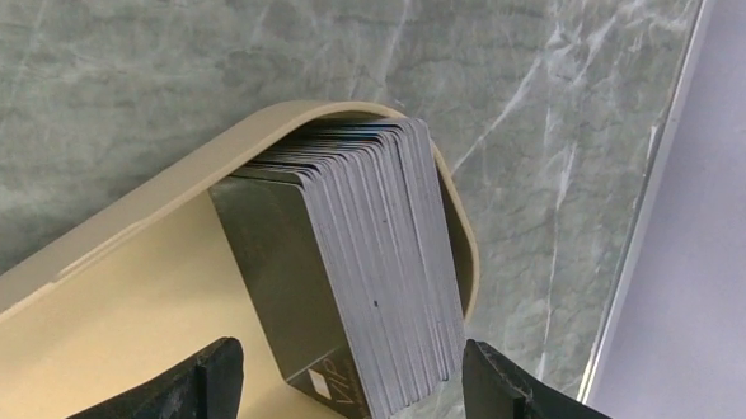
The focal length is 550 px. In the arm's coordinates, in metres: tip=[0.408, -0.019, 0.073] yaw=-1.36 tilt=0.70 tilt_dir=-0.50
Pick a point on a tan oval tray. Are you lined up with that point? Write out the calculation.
Tan oval tray: pixel (117, 302)
Where the gripper would land if lowered straight down: (330, 332)
Offset right in the image ≈ -0.053 m
Offset up in the image ≈ 0.003 m
Image right, in the arm's axes = (cos(yaw), sin(yaw)) = (cos(-1.36), sin(-1.36)) = (0.209, -0.978)
Image up, in the arm's axes = (-sin(yaw), cos(yaw)) = (0.978, 0.209)
Move = offset right * image right + offset up * image up = -0.053 * (0.209, -0.978) + 0.003 * (0.978, 0.209) = (-0.008, 0.052) m
Target = tip + move = (0.408, -0.019) + (-0.008, 0.052) = (0.400, 0.033) m
Length of the move = sqrt((-0.008)^2 + 0.052^2) = 0.053 m
Lined up (within 0.02 m)? 0.053 >= 0.02, so no
